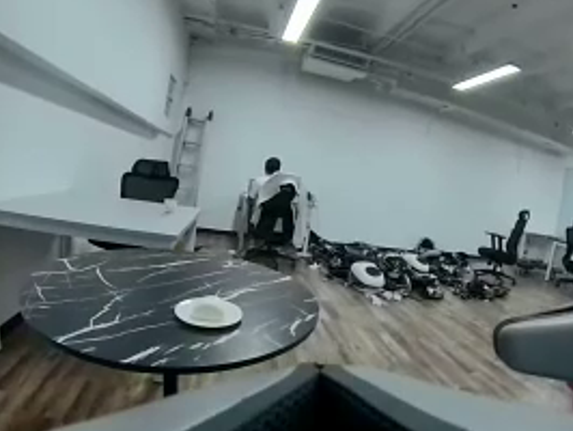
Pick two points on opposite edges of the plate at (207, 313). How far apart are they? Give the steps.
Physical size ≈ 15.2 cm
Edges: (175, 313), (242, 313)
Size in pixels = 242 - 175 = 67 px
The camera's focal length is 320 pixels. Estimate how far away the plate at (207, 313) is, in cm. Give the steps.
Depth = focal length * physical size / size in pixels = 320 * 15.2 / 67 = 72.6 cm
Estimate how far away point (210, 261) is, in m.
1.137
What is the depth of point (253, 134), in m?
4.914
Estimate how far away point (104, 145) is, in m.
2.477
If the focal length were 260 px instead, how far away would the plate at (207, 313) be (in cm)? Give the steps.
Depth = focal length * physical size / size in pixels = 260 * 15.2 / 67 = 59.0 cm
